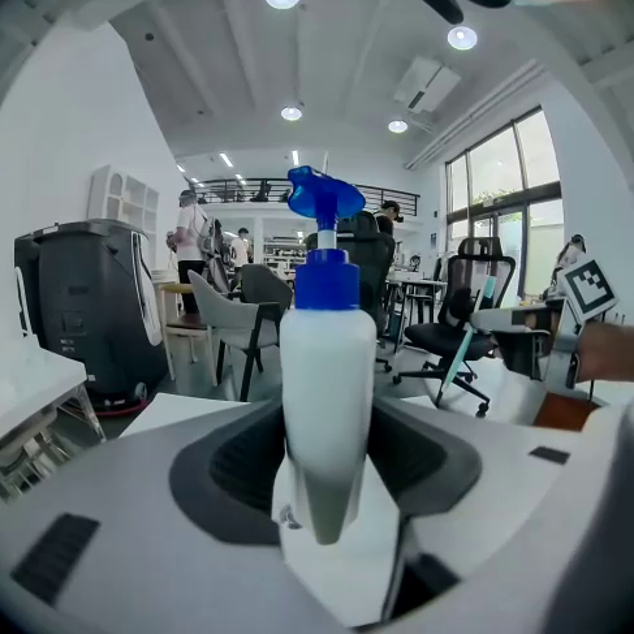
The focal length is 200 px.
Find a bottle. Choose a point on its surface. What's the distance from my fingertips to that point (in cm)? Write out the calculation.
Where the fingertips would meet: pixel (335, 391), depth ≈ 11.0 cm
Bottle: pixel (328, 339), depth ≈ 8.2 cm
Forward = object depth − fingertip depth = 8.2 − 11.0 = -2.8 cm
Right of the fingertips ≈ -0.5 cm
Down from the fingertips ≈ -3.7 cm
Distance = √(forward² + right² + down²) = √((-2.8)² + (-0.5)² + (-3.7)²) = 4.7 cm
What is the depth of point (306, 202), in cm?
9.5
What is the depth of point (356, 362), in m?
0.083
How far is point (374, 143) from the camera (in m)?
4.957
